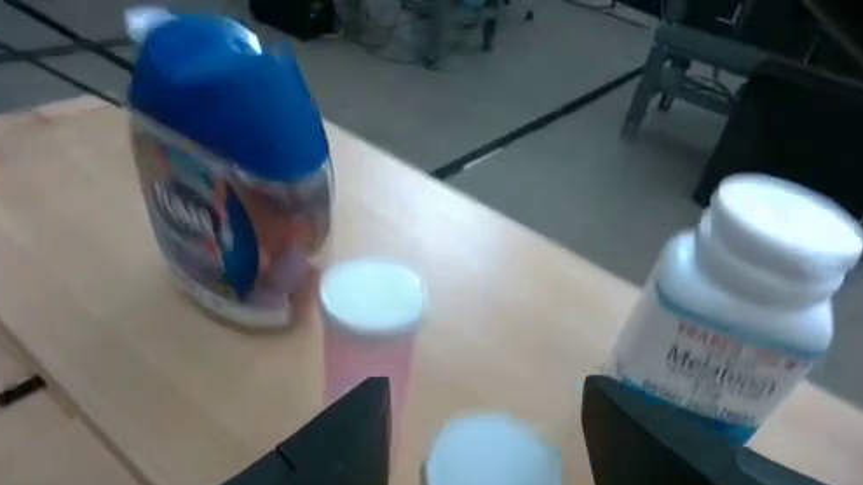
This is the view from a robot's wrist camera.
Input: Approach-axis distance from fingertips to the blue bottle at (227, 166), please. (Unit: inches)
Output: approx. 2.6 in
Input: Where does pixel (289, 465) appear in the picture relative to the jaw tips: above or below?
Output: below
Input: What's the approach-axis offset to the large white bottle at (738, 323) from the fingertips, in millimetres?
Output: approx. 49 mm
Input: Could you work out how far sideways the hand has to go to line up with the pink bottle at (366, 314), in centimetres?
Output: left 2.9 cm
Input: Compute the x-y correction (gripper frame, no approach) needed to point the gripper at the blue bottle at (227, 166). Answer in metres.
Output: left 0.072 m; up 0.038 m
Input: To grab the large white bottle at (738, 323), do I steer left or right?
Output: right
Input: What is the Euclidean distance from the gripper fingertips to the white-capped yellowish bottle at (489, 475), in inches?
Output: approx. 0.5 in
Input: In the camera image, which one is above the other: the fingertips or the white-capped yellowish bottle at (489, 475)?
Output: the fingertips
